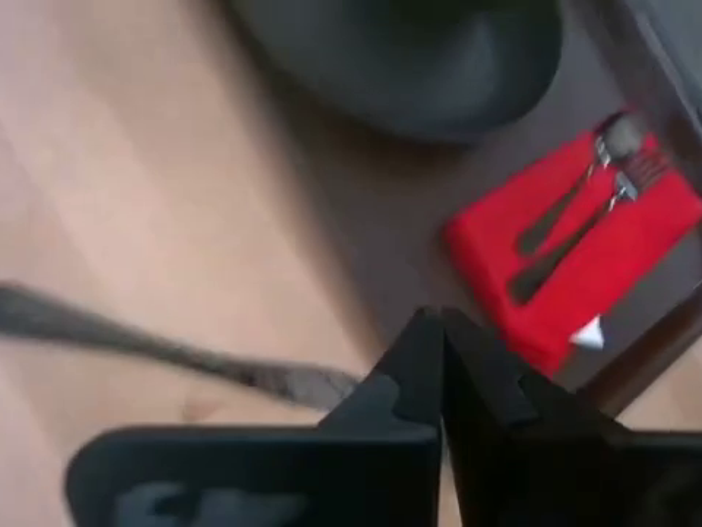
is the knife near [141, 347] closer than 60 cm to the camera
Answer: Yep.
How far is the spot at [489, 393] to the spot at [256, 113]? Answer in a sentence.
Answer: The distance is about 24.8 cm.
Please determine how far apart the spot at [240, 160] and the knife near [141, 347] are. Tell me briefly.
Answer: roughly 11.2 cm
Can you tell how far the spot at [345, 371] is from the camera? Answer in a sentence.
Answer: I'd estimate 26.3 cm.
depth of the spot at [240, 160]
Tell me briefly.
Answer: About 27.2 cm.
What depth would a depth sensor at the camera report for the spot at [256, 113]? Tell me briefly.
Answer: Around 28.1 cm.
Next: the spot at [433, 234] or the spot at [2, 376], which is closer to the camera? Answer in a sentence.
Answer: That would be the spot at [2, 376].
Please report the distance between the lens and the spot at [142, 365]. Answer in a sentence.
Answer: It's 23.4 cm away.
